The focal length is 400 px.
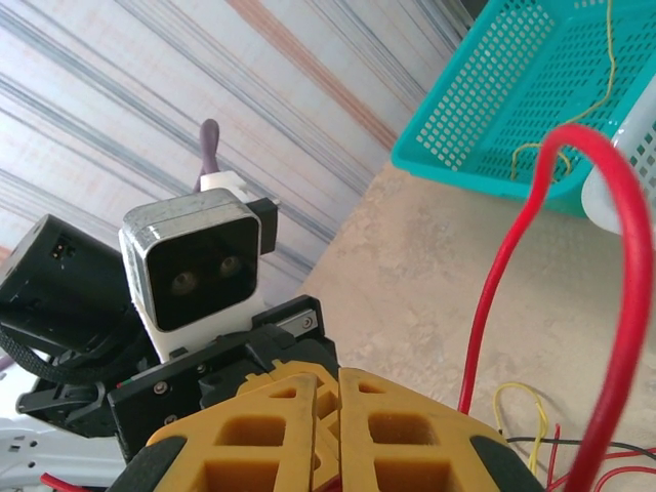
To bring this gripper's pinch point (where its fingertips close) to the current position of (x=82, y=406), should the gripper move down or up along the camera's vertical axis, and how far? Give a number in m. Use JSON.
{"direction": "down", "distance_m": 0.063}

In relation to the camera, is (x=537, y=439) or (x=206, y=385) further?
(x=537, y=439)

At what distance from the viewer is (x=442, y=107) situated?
1.757 feet

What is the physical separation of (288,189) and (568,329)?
508 mm

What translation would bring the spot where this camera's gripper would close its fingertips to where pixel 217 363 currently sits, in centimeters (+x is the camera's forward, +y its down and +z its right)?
(6.7, 1.4, -4.4)

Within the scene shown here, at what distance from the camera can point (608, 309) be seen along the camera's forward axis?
13.97 inches

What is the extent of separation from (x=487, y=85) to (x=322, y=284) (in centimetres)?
39.4

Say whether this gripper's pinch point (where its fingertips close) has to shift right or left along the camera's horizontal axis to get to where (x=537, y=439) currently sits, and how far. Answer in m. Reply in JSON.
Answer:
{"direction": "right", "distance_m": 0.181}

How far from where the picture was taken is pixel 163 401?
149 mm

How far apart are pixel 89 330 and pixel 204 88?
1.732ft

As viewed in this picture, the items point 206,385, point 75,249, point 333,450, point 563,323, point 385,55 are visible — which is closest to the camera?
point 333,450

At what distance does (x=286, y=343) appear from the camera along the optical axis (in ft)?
0.542

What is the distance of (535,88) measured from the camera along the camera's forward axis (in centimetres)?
54.0

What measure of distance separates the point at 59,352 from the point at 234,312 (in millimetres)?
118

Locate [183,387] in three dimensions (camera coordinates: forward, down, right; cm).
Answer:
(15.3, 5.5, -5.4)

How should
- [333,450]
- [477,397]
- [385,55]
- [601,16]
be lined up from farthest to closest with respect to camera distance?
[385,55] > [601,16] > [477,397] > [333,450]

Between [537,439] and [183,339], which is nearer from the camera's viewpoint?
[183,339]

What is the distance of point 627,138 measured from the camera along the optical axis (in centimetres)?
30.6

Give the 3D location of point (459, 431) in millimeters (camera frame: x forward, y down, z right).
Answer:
(65, 30, 22)

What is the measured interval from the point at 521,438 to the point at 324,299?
37.0 cm

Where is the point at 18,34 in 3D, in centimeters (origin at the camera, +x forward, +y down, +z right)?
(52.3, -27.2, -39.9)

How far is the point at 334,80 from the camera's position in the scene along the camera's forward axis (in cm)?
71.7

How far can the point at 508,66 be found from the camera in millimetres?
553

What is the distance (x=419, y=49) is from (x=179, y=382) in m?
0.780

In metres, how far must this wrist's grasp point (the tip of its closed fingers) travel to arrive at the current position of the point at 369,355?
0.464

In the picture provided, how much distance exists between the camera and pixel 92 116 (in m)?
0.584

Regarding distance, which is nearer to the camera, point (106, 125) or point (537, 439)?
point (537, 439)
